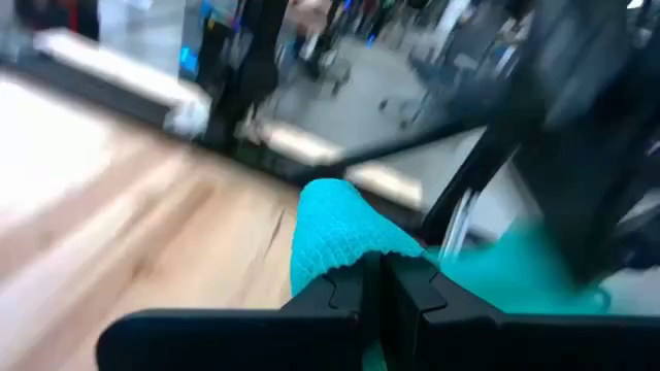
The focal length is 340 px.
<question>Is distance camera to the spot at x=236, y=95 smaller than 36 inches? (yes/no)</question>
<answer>yes</answer>
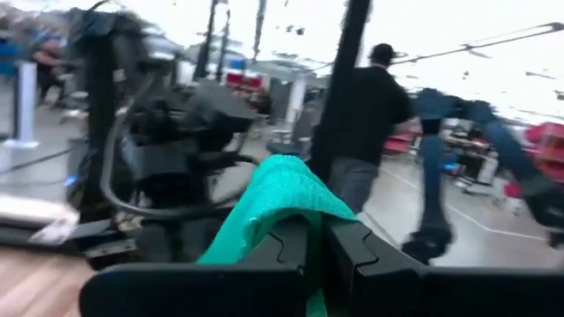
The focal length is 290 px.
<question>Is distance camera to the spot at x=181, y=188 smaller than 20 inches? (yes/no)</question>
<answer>yes</answer>
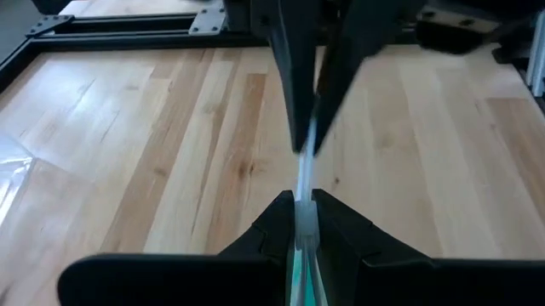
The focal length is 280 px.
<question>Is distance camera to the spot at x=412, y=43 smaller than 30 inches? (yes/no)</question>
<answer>yes</answer>
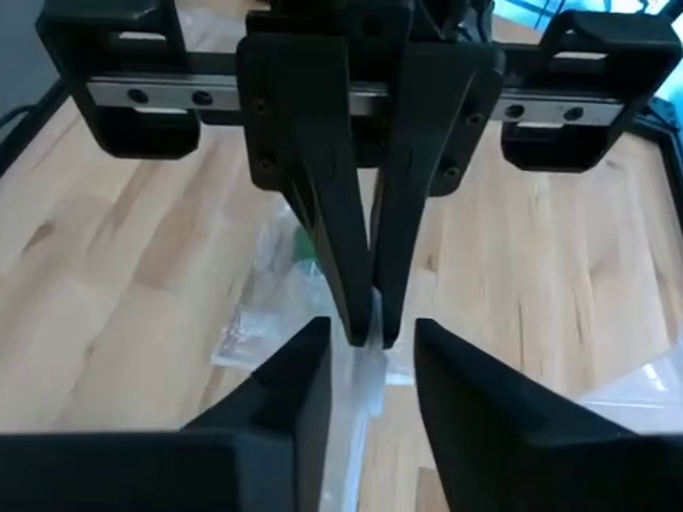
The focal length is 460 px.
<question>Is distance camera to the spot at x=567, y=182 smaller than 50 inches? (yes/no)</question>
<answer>yes</answer>
